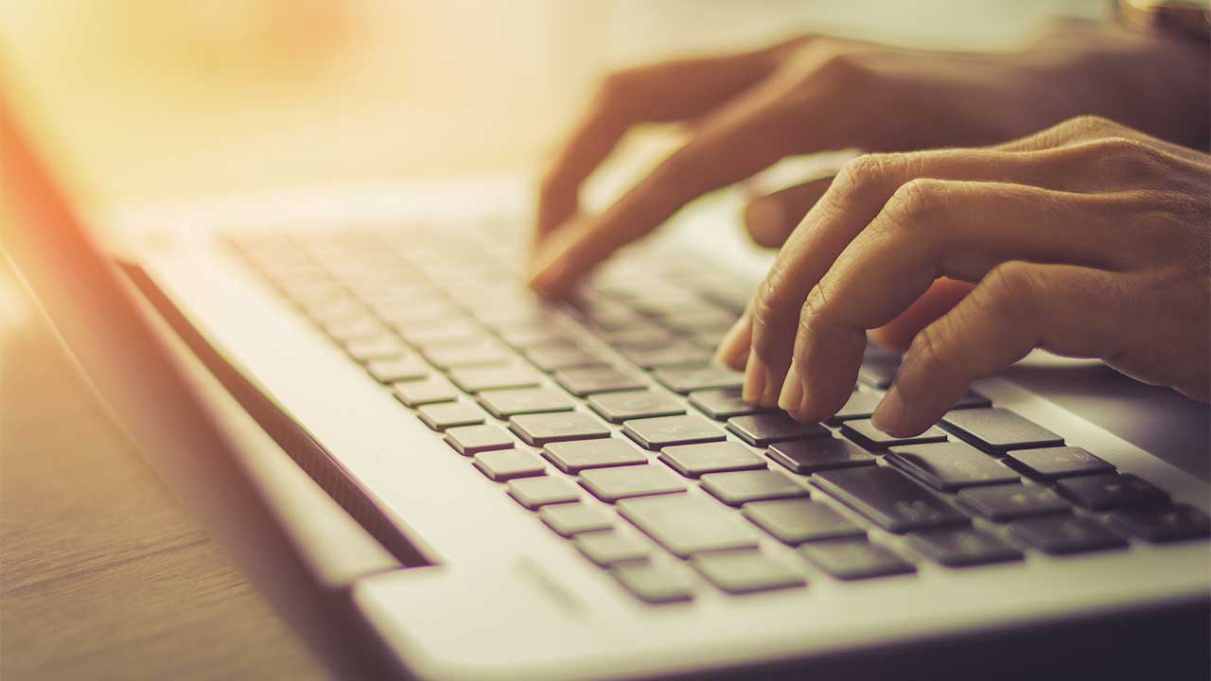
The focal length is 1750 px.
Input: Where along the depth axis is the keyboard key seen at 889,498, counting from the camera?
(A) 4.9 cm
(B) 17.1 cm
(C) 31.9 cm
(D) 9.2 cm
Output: C
